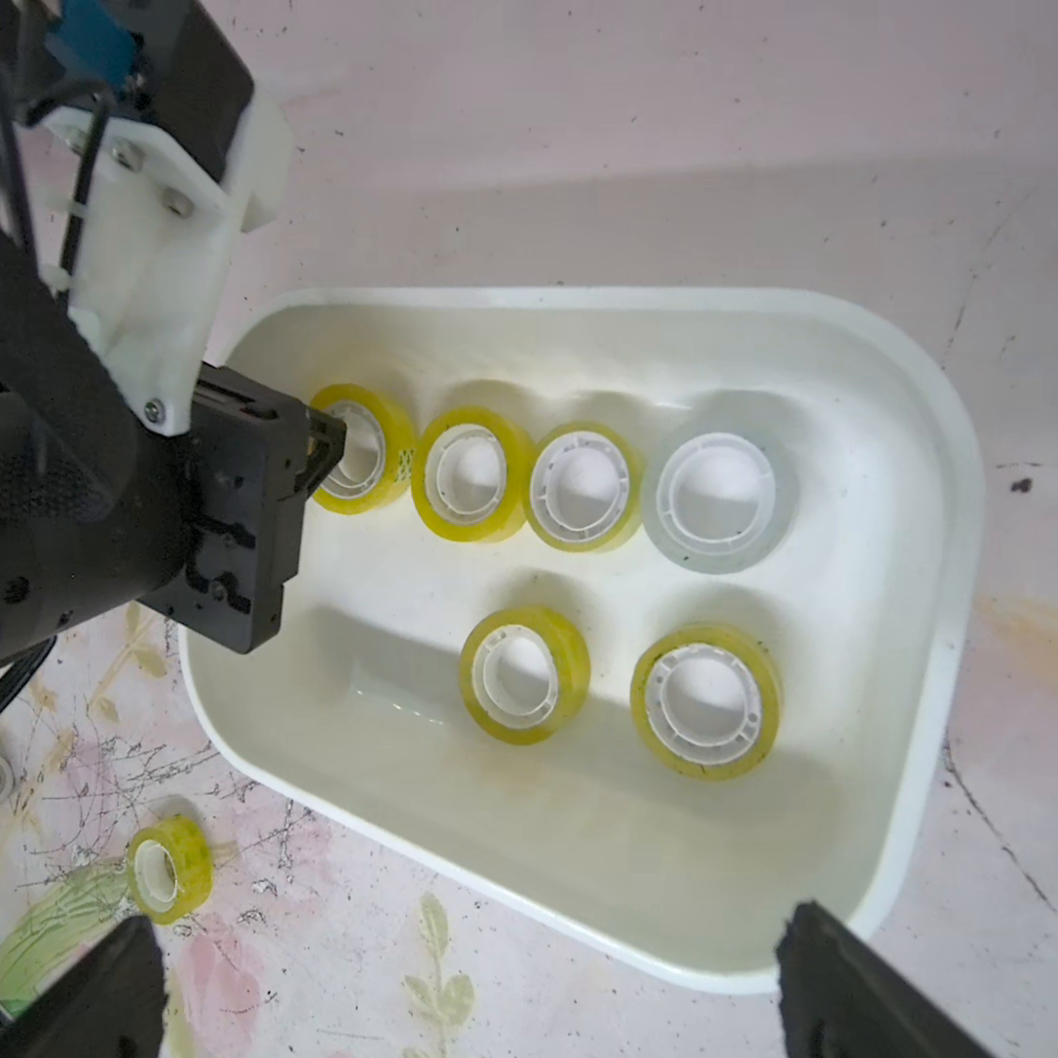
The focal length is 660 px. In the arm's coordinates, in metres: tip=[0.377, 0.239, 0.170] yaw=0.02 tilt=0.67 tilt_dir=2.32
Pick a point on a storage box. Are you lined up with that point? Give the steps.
Storage box: pixel (956, 507)
Going straight down, the gripper lands at: (662, 747)
Gap right in the image ≈ 0.071 m
Gap up in the image ≈ 0.066 m
Image right, in the arm's axes = (cos(yaw), sin(yaw)) = (cos(0.02), sin(0.02)) = (1.000, 0.020)
Image up, in the arm's axes = (-sin(yaw), cos(yaw)) = (-0.020, 1.000)
Move = gap right × image right + gap up × image up = 0.071 × (1.000, 0.020) + 0.066 × (-0.020, 1.000) = (0.070, 0.067) m
Target = tip + move = (0.377, 0.239) + (0.070, 0.067) = (0.447, 0.306) m
Length of the move = √(0.070² + 0.067²) = 0.097 m
Lined up (within 0.02 m)? 0.097 ≥ 0.02, so no
